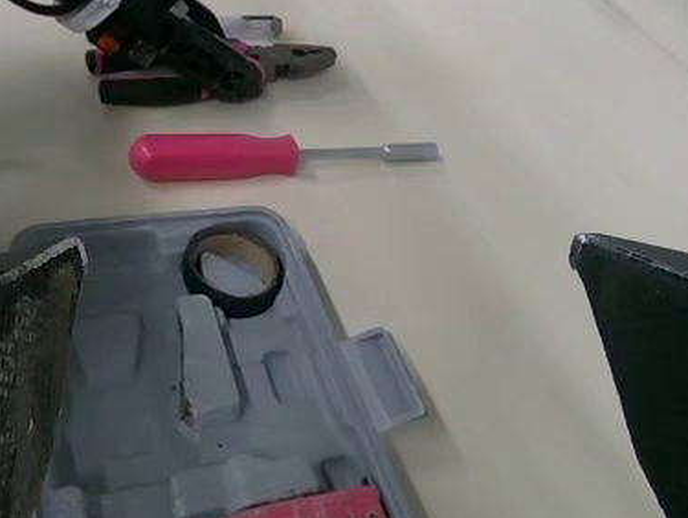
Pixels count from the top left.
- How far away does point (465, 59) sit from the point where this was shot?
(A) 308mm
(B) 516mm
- B
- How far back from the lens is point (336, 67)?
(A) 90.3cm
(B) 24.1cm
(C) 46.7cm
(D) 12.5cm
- C
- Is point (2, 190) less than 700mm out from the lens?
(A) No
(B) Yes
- B
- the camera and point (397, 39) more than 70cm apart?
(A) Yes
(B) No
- B
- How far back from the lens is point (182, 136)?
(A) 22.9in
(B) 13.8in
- B
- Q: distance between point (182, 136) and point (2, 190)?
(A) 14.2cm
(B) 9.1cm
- B
